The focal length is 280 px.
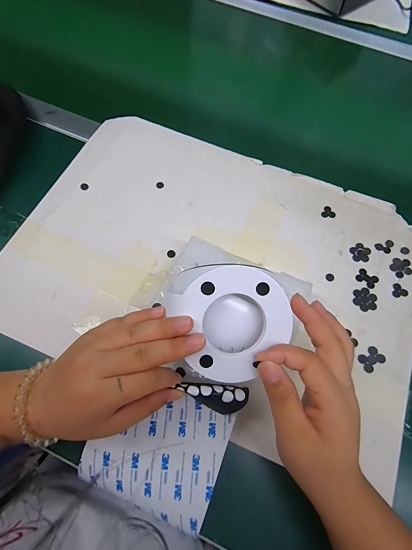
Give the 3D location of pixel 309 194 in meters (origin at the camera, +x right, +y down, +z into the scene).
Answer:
(0.145, -0.113, 0.391)

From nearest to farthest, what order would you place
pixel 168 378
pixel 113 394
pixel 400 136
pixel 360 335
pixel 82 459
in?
1. pixel 113 394
2. pixel 168 378
3. pixel 82 459
4. pixel 360 335
5. pixel 400 136

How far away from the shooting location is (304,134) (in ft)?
3.864

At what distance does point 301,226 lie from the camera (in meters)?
0.375

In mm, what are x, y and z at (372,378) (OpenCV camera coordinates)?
(183, 113, 301)

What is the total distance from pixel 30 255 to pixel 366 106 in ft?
4.122

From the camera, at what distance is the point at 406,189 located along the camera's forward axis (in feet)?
4.019

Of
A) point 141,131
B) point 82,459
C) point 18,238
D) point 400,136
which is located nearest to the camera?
point 82,459

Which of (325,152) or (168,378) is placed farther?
(325,152)

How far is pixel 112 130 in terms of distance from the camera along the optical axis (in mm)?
430

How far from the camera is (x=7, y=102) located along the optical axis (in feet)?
1.376

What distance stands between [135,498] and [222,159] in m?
0.409

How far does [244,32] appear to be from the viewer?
0.983 metres

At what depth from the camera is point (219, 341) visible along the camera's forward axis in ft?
0.739

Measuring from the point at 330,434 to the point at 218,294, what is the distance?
11.6 cm

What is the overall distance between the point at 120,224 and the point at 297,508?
408 mm

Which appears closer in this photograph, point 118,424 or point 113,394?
point 113,394

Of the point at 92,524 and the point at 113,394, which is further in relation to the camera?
the point at 92,524

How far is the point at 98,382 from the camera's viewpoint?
0.184 m

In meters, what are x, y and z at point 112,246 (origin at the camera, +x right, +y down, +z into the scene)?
(-0.117, -0.036, 0.359)

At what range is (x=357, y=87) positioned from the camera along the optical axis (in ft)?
3.331

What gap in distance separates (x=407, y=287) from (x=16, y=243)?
0.487m

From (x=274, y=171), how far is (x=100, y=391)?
355mm
